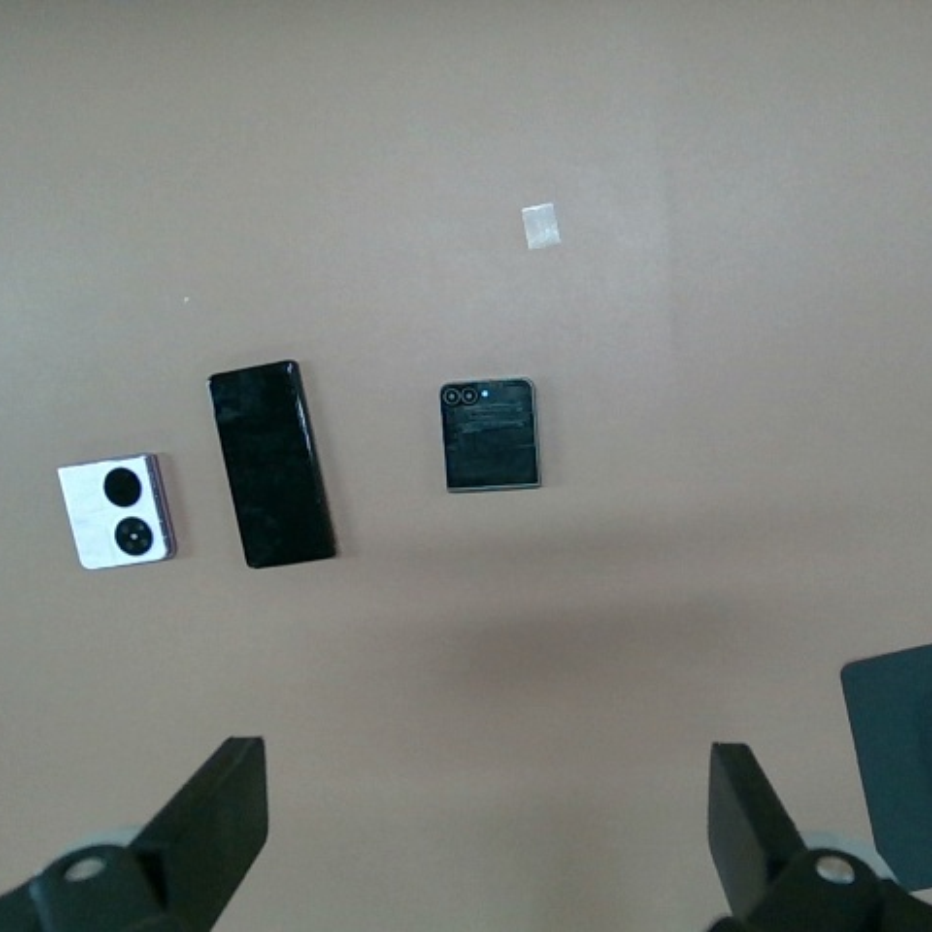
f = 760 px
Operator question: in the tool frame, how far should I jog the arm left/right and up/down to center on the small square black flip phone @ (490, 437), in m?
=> In the gripper's own frame, pointing the fingers straight at the small square black flip phone @ (490, 437) calls for a shift of 0.027 m left and 0.054 m up.
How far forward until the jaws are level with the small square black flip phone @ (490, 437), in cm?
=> The small square black flip phone @ (490, 437) lies ahead of the gripper tips, along the gripper axis, by 41.6 cm.
